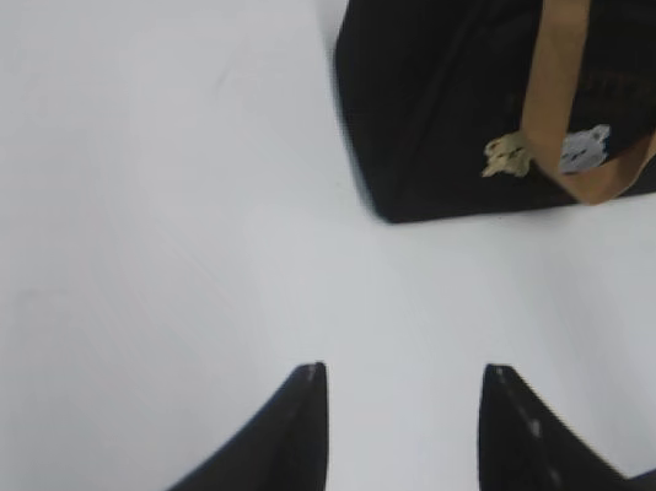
fingertips → the bag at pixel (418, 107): 189 mm.
